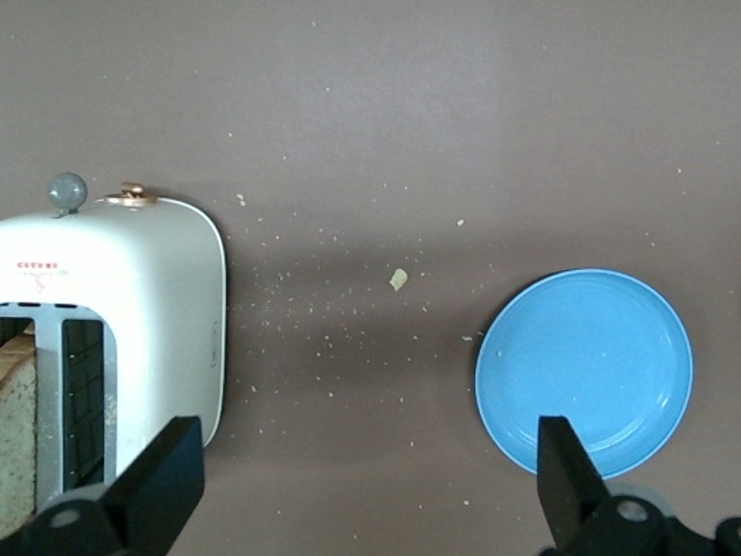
In gripper coordinates, the offset from the fingertips to the toaster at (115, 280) is 0.168 m to the left, 0.005 m up and 0.180 m forward.
From the fingertips, the distance to the blue plate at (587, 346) comes to 0.403 m.
